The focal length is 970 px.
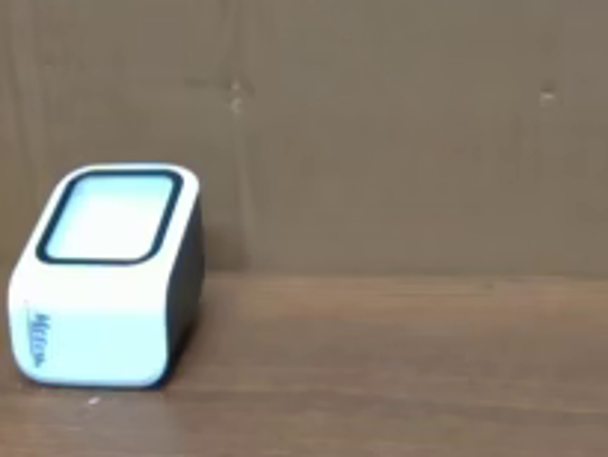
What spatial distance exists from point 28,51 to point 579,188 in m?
0.370

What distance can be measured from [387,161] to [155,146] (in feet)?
0.511

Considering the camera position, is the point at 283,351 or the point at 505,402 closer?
the point at 505,402

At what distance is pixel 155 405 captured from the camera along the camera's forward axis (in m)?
0.503

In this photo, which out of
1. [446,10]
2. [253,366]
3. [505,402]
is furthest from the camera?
[446,10]

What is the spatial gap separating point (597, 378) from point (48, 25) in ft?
1.336

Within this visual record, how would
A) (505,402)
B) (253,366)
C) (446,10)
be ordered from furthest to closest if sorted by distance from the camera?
1. (446,10)
2. (253,366)
3. (505,402)

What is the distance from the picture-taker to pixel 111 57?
0.638 m

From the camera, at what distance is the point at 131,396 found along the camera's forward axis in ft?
1.687

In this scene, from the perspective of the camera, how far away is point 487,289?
0.619 meters

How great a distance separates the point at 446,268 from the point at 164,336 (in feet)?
0.718

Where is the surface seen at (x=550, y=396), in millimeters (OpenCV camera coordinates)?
(126, 87, 493)

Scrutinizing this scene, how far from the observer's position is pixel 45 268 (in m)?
0.522

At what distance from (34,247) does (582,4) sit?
0.345 meters

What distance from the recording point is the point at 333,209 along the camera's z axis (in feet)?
2.116

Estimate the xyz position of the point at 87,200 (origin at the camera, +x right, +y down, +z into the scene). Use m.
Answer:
(-0.127, -0.016, 0.563)

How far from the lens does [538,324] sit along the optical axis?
22.28 inches

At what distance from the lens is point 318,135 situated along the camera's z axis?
0.631 m

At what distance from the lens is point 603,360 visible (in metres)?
0.524

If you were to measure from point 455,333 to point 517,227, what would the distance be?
0.333ft

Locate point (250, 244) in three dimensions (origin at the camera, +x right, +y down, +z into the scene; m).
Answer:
(-0.037, 0.012, 0.664)
